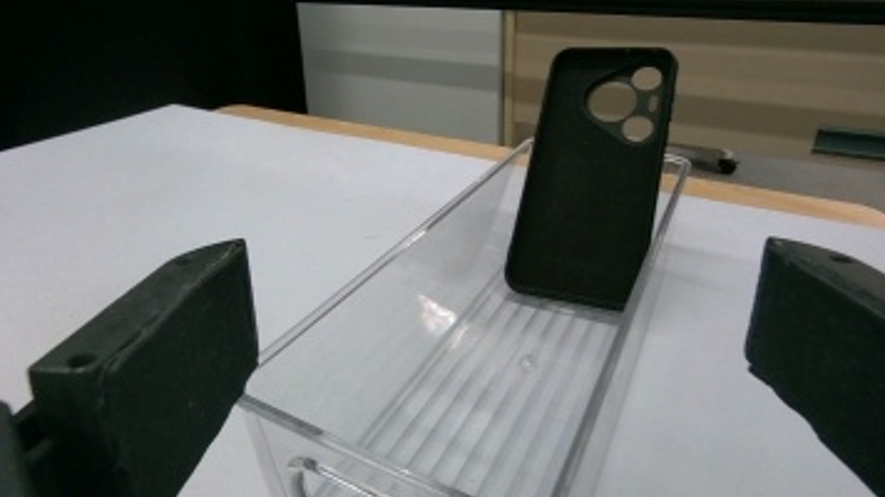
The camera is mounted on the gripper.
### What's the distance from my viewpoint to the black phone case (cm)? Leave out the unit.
32.4

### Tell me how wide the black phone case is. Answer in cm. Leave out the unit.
7.8

